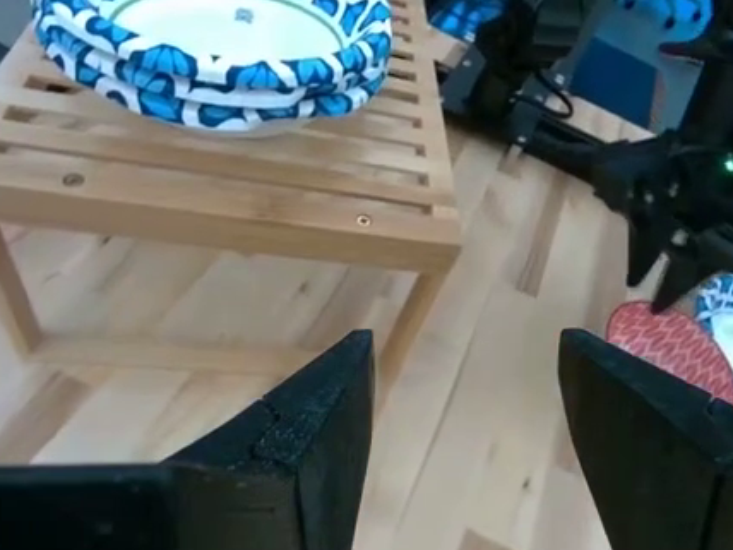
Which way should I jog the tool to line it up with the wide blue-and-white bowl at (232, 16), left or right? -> Left.
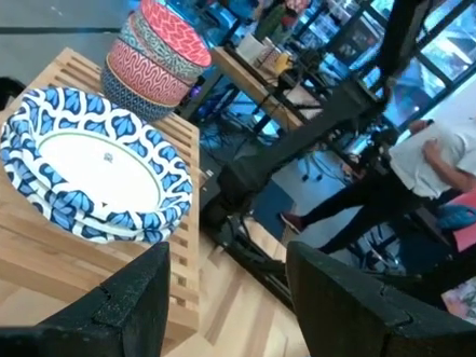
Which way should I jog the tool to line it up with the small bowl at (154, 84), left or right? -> Left.
